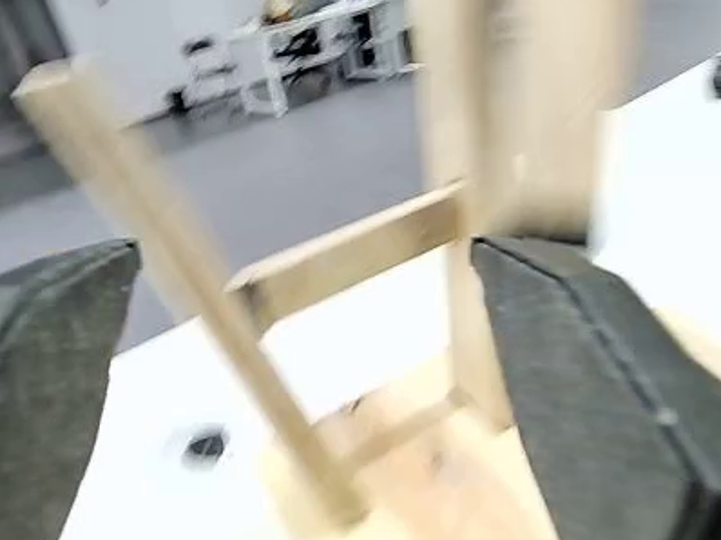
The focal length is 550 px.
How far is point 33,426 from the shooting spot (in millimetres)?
68

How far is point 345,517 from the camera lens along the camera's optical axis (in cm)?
25.9

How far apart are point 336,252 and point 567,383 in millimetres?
156

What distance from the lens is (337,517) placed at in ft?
0.846

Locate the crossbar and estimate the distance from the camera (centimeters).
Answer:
(346, 249), 22.1 centimeters

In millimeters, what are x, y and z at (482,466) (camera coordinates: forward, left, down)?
(271, -58, 93)

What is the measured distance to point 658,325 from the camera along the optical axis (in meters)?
0.068

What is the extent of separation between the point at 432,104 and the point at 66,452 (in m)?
0.210

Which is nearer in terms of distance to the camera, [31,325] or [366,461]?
[31,325]

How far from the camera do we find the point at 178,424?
361mm

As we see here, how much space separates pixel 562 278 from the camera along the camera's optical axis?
0.071 m

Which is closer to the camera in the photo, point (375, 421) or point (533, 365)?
point (533, 365)

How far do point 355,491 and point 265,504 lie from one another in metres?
0.066

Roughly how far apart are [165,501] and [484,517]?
0.175 m

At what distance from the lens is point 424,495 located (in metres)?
0.262

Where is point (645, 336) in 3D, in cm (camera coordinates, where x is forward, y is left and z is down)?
(6.4, -3.2, 0.7)

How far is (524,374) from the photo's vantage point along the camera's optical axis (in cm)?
8.0
